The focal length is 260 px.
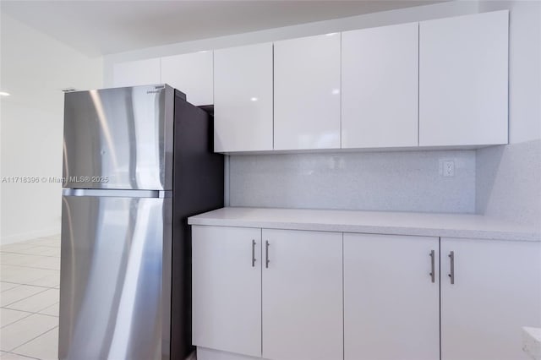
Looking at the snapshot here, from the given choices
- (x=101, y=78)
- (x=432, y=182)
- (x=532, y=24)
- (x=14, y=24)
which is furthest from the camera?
(x=101, y=78)

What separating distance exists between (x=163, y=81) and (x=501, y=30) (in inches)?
89.6

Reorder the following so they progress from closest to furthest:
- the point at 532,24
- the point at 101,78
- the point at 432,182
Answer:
the point at 532,24
the point at 432,182
the point at 101,78

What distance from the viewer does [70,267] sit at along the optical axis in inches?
63.2

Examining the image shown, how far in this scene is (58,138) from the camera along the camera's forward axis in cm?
536

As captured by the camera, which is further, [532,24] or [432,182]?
[432,182]

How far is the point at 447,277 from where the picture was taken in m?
1.30

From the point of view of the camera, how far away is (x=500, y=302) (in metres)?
1.25

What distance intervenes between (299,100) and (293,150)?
0.36 meters

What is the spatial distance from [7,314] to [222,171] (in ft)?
7.09

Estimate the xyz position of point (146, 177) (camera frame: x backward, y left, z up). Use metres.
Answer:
(-1.49, 0.70, 0.01)

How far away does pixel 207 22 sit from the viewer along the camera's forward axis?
7.30 feet

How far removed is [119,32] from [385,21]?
2.32 meters

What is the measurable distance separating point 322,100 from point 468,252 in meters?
1.19

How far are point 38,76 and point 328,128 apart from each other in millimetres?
4044

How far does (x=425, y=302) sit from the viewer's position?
1331 mm

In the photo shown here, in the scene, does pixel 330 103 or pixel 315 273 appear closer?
pixel 315 273

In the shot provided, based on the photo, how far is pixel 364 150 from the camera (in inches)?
76.1

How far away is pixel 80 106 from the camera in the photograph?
1.60 m

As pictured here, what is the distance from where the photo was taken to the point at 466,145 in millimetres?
1609

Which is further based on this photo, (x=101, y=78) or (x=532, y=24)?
(x=101, y=78)

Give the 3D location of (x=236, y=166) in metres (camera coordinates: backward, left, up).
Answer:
(-2.33, 0.30, 0.12)

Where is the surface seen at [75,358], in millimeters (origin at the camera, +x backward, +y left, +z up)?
(-1583, 1177, -1080)
